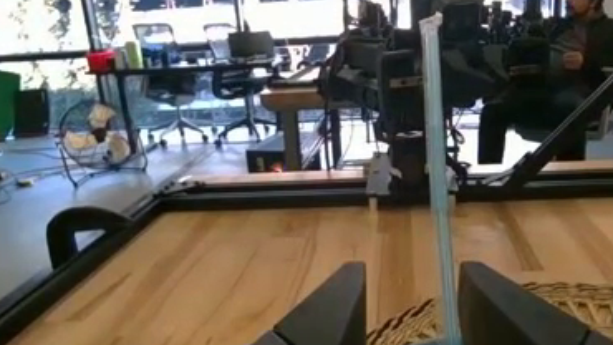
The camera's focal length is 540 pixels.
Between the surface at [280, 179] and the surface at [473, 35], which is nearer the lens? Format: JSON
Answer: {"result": "surface at [473, 35]"}
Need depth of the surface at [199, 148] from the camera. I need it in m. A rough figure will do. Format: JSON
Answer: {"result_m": 4.8}
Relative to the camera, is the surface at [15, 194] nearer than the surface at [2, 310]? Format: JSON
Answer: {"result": false}
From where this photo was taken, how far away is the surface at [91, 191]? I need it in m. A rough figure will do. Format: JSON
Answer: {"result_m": 4.2}
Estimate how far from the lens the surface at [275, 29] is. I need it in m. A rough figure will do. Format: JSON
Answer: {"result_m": 4.5}
